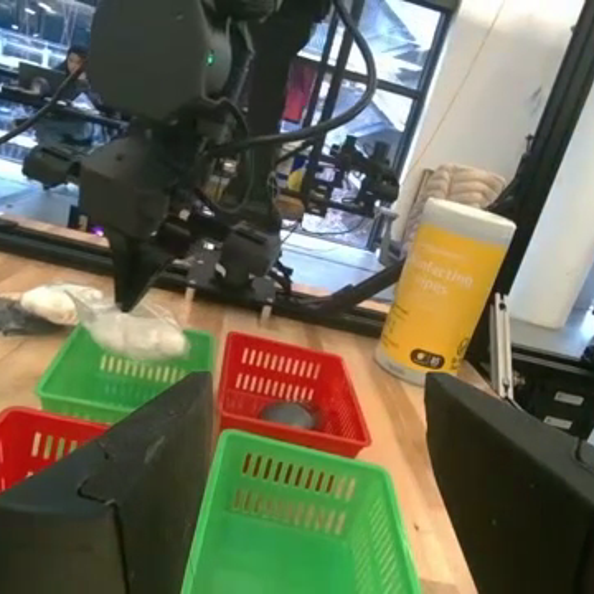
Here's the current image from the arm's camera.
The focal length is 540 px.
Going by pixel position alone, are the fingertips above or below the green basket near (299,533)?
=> above
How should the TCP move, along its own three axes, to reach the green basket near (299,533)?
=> right 0.003 metres, down 0.210 metres and forward 0.184 metres
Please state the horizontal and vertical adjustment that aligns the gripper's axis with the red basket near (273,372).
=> left 0.017 metres and down 0.183 metres
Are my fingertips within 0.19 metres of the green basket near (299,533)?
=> no
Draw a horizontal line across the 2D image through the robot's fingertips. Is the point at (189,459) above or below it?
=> below
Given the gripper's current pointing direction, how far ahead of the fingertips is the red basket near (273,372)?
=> 0.365 metres
